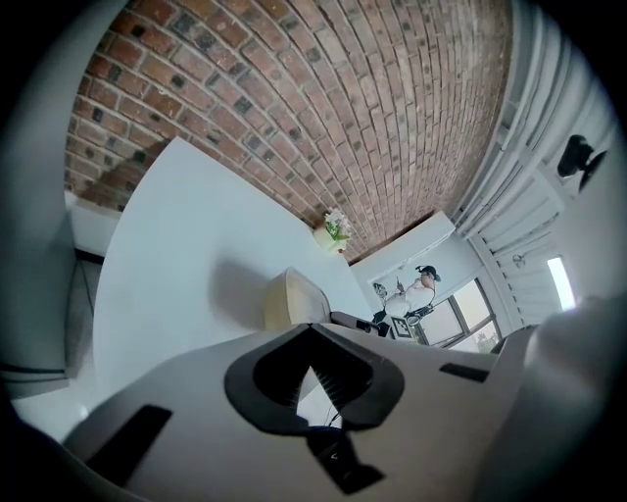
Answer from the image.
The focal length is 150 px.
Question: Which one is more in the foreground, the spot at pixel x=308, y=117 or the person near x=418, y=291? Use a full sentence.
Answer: Of the spot at pixel x=308, y=117 and the person near x=418, y=291, the one in front from the camera's view is the spot at pixel x=308, y=117.

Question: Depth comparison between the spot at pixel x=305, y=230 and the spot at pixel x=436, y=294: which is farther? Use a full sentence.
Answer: Of the pair the spot at pixel x=305, y=230 and the spot at pixel x=436, y=294, the one farther out is the spot at pixel x=436, y=294.

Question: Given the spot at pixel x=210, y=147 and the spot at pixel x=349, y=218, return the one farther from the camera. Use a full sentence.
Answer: In this photo, of the spot at pixel x=210, y=147 and the spot at pixel x=349, y=218, the more distant one is the spot at pixel x=349, y=218.

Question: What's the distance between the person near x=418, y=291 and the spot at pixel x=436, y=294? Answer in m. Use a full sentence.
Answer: A string stretched from the person near x=418, y=291 to the spot at pixel x=436, y=294 would measure 1.007 metres.

